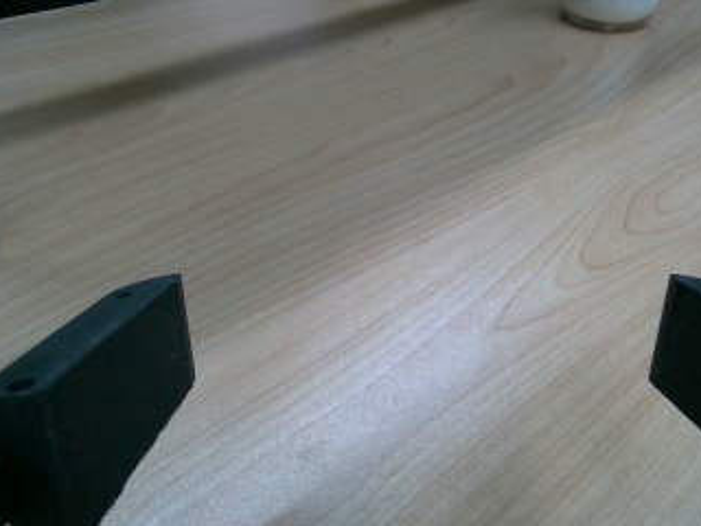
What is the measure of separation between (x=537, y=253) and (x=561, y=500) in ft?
0.400

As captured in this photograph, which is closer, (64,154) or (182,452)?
(182,452)

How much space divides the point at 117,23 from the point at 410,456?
22.07 inches

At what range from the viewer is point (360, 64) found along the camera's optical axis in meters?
0.417

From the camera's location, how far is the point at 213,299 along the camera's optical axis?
0.730 ft

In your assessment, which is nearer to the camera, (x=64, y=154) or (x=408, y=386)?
(x=408, y=386)

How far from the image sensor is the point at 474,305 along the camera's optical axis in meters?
0.213

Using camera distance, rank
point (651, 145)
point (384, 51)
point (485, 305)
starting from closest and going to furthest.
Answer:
point (485, 305) < point (651, 145) < point (384, 51)

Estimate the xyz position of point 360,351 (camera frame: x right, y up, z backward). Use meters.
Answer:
(0.004, -0.037, -0.197)

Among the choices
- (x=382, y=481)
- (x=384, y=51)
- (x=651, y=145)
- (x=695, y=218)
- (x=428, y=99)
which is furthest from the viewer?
(x=384, y=51)

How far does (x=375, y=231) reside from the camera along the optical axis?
254mm

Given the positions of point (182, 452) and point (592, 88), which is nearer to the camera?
point (182, 452)

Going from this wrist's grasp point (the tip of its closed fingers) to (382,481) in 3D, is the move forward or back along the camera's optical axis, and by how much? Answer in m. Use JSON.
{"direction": "forward", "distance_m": 0.046}

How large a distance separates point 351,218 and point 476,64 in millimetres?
235

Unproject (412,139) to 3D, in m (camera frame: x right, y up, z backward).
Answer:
(0.043, 0.084, -0.322)

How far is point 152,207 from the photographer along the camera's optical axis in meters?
0.279

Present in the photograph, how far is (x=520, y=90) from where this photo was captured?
1.209ft

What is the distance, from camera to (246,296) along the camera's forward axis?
223 millimetres

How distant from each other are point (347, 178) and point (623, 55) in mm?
305

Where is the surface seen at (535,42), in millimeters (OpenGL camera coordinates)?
(175, 208, -439)

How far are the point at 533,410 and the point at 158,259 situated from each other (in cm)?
18.9

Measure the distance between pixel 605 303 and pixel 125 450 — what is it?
0.667 feet

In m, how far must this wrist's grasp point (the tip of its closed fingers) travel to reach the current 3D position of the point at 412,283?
0.114

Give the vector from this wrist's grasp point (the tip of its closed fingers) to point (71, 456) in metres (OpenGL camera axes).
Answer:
(-0.051, -0.018, 0.050)

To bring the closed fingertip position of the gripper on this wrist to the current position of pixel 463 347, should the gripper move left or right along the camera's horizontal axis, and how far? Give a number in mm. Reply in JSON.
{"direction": "right", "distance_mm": 32}

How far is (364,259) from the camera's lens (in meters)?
0.238

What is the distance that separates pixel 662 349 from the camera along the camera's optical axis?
0.294 ft
